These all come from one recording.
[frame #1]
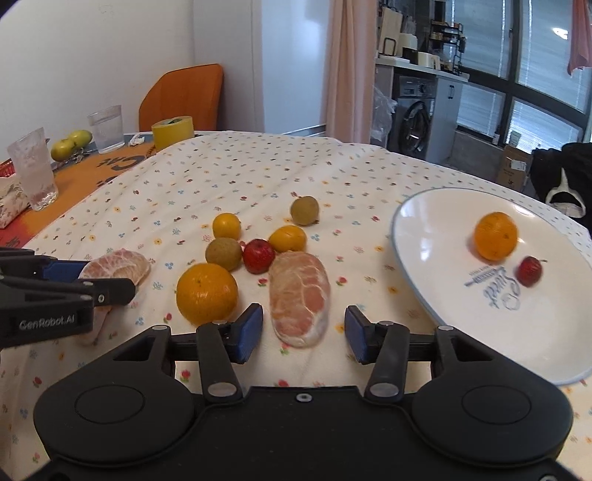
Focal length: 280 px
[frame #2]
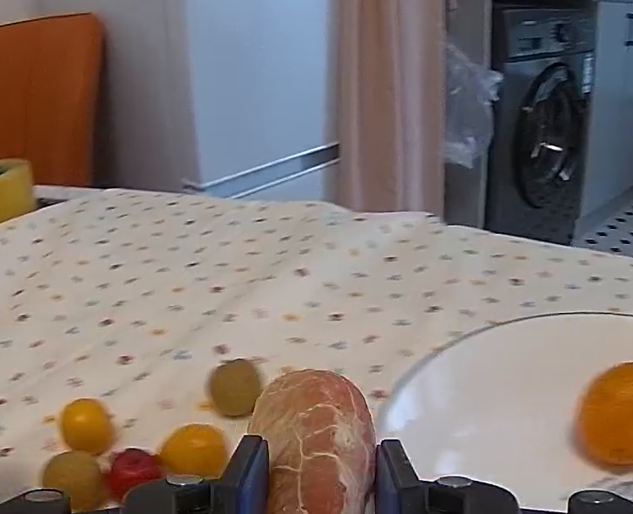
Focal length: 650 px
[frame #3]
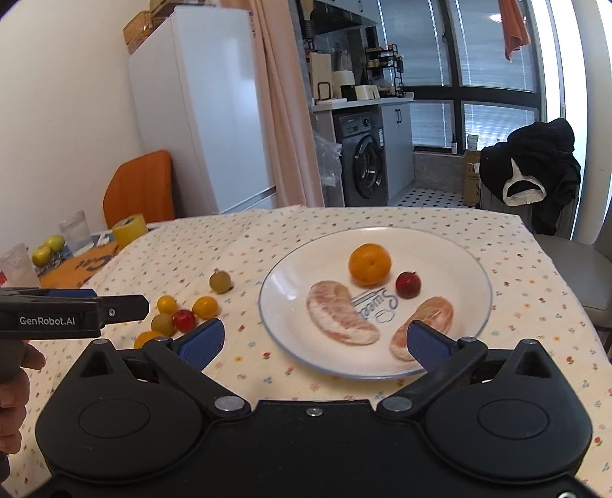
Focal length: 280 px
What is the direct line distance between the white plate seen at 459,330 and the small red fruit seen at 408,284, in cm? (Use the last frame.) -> 7.2 cm
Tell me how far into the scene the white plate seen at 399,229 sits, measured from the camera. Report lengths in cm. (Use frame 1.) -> 18.5 cm
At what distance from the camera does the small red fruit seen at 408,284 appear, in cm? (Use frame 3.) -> 25.6 cm
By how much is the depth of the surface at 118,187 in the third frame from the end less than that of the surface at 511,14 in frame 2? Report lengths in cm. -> 118.8 cm
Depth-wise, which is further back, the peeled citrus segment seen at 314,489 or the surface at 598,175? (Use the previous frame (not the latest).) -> the surface at 598,175
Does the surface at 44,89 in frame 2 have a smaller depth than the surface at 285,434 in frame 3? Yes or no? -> no
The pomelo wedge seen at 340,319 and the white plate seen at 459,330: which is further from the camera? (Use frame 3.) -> the pomelo wedge
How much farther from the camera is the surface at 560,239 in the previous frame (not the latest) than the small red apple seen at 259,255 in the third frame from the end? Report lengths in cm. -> 184.6 cm
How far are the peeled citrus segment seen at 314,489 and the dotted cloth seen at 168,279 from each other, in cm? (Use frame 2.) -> 31.6 cm
